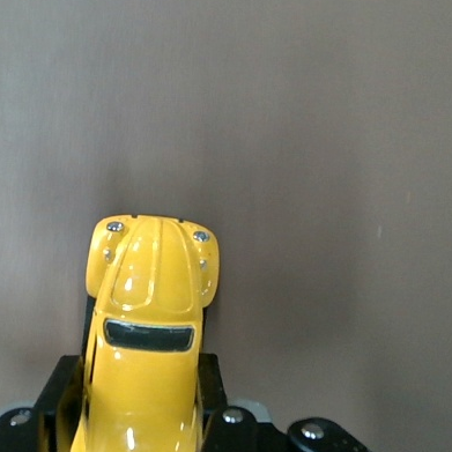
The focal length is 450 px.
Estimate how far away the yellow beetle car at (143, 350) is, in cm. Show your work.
Actual size ≈ 3.5 cm
Edges: (87, 346), (197, 355)
Size in pixels = sqrt((197 - 87)^2 + (355 - 346)^2) = 110 px
Depth = focal length * actual size / size in pixels = 450 * 3.5 / 110 = 14.3 cm
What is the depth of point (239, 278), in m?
0.179
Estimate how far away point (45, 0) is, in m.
0.170
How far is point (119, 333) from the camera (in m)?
0.139
